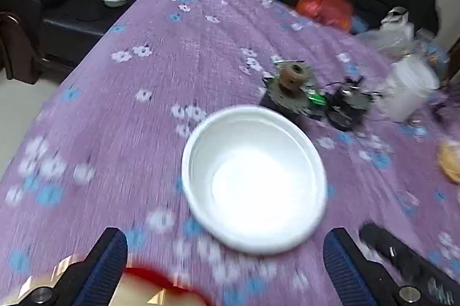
[request] Would someone who claims the black remote lies left of the image centre be mistaken?
(1) yes
(2) no
[reply] 1
[request] Would a person facing the camera need to reach to their left to get the black remote?
(1) yes
(2) no
[reply] 1
